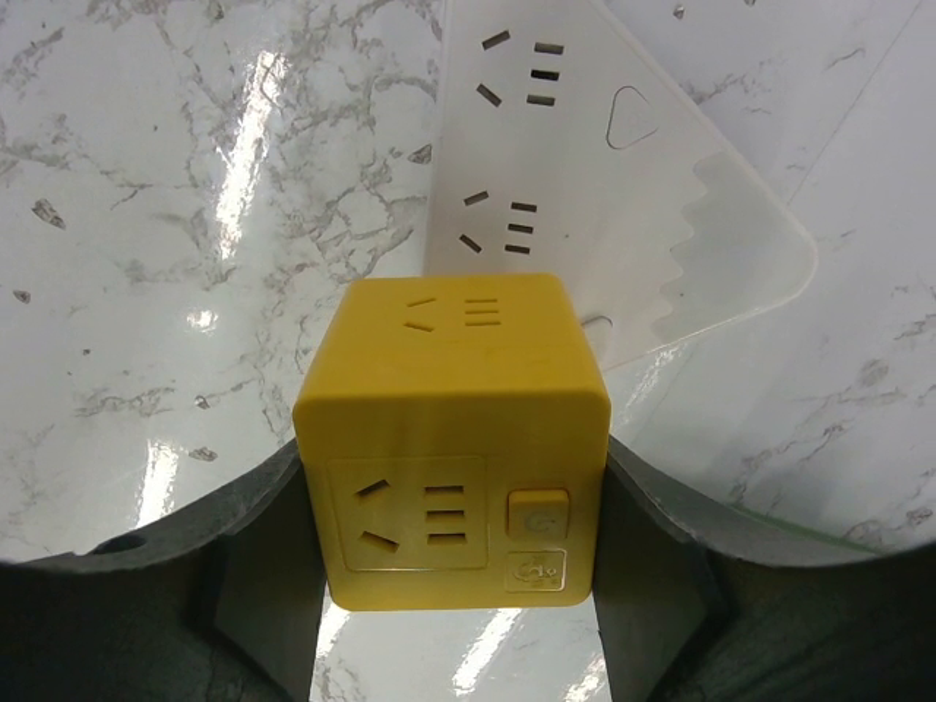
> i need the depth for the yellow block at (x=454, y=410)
10.4 centimeters
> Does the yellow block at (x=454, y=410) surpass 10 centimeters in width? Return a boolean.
false
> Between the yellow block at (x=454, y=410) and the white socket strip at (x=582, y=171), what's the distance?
12.2 centimeters
